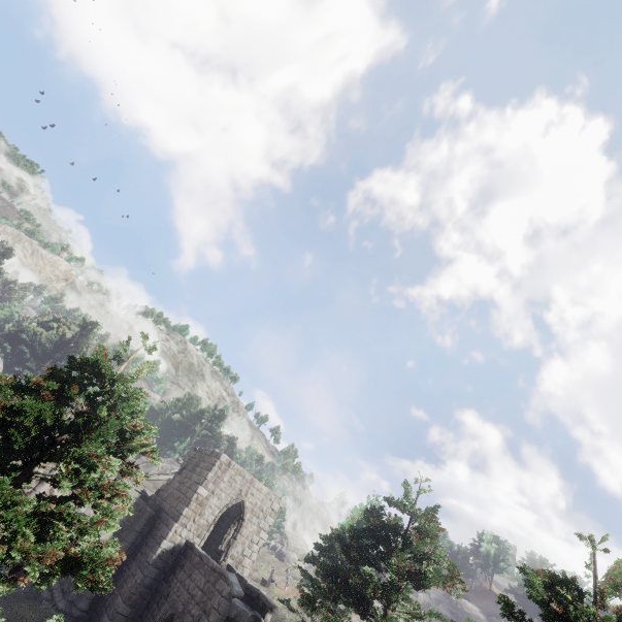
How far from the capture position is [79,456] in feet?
24.3

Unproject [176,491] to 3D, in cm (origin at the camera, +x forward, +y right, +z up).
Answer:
(2056, -844, -1143)

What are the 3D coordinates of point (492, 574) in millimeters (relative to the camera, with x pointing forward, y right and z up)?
(73020, 40558, -59113)

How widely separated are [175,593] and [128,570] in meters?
3.90

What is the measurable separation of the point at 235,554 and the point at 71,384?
56.2 ft

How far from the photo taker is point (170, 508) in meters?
19.6

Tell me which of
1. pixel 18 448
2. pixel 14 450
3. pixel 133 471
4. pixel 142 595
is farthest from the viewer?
pixel 142 595

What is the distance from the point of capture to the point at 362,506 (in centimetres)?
3250

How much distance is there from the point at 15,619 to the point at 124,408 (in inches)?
605

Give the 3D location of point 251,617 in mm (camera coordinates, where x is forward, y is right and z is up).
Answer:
(14756, -2721, -13952)

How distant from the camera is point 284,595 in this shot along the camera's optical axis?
114 feet

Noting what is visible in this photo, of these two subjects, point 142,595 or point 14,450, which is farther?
point 142,595

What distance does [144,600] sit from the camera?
16405mm

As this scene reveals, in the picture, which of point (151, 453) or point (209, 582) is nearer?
point (151, 453)

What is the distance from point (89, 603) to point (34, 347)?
102 feet

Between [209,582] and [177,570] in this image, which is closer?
[209,582]

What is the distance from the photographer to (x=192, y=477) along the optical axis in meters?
20.7

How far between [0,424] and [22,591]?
17552 mm

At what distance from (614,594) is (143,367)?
42.0ft

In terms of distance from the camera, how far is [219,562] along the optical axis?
751 inches

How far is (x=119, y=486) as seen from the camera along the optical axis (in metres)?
8.35

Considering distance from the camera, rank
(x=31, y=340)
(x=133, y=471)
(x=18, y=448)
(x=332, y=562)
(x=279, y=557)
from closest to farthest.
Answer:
(x=18, y=448)
(x=133, y=471)
(x=332, y=562)
(x=31, y=340)
(x=279, y=557)

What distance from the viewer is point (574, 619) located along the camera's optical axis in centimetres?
633
